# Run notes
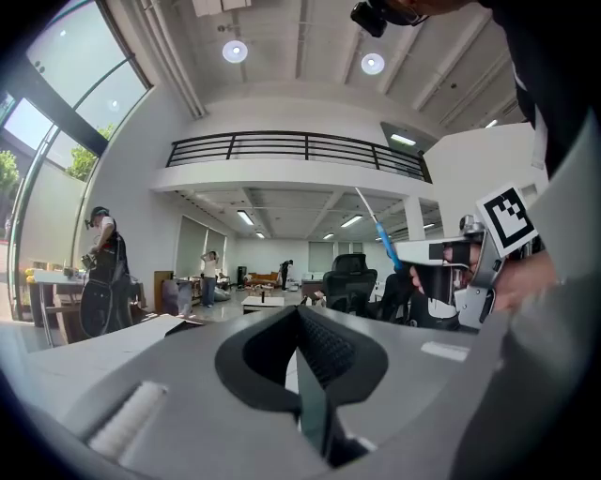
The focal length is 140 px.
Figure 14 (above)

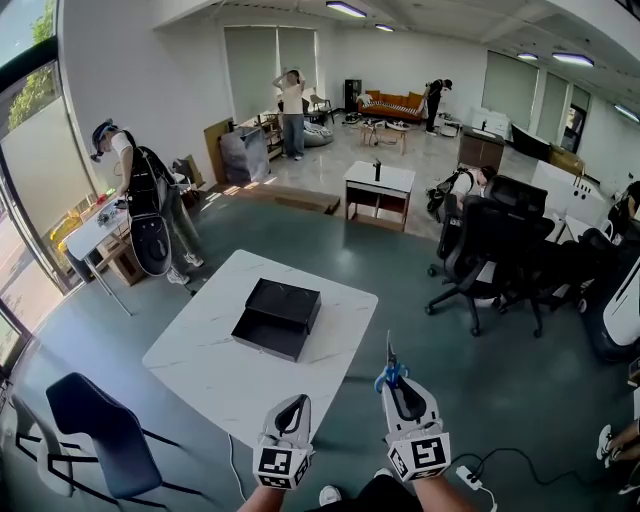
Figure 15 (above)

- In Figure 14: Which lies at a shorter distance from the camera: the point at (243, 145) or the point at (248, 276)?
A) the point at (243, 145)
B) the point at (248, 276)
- A
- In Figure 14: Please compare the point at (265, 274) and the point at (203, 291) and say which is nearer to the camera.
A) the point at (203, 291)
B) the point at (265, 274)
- A
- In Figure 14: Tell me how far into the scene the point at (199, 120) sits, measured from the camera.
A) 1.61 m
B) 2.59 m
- B
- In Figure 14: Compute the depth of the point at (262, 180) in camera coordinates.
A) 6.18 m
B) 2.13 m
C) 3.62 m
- B
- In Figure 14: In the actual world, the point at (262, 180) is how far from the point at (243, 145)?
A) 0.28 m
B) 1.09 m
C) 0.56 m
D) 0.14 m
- B
